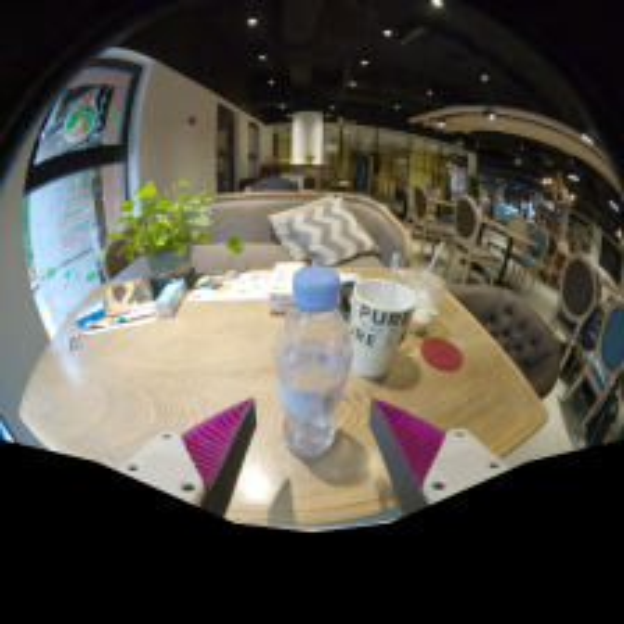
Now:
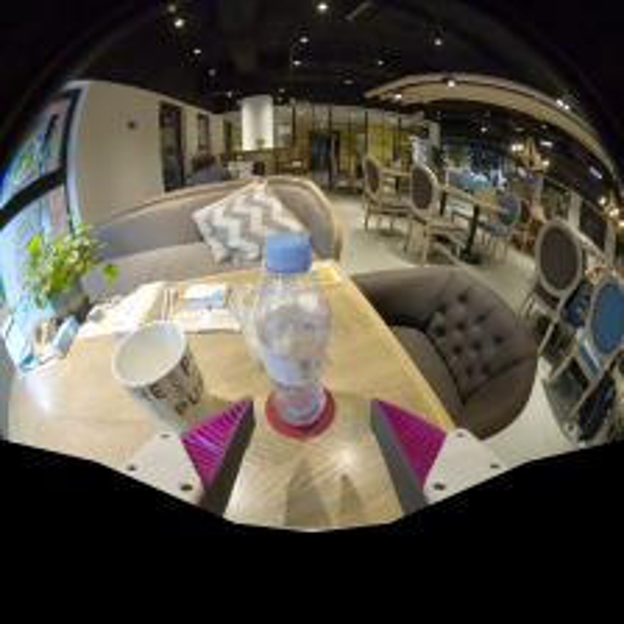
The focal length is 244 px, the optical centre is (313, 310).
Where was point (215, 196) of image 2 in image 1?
[291, 203]
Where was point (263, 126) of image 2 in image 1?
[313, 142]
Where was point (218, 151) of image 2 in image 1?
[266, 161]
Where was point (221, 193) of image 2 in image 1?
[296, 201]
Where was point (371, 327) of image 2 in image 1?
[465, 315]
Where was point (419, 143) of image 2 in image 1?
[456, 171]
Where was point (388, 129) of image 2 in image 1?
[428, 156]
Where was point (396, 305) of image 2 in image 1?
hidden
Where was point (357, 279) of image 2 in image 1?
hidden
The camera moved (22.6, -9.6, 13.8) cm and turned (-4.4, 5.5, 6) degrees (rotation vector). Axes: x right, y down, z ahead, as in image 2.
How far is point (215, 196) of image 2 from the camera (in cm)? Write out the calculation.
Match in image 1: (291, 203)
Lens distortion: too large to triangulate
Depth by eye ≈ 122.7 cm
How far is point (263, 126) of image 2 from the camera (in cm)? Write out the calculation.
Match in image 1: (313, 142)
Lens distortion: too large to triangulate
Depth by eye ≈ 372.3 cm
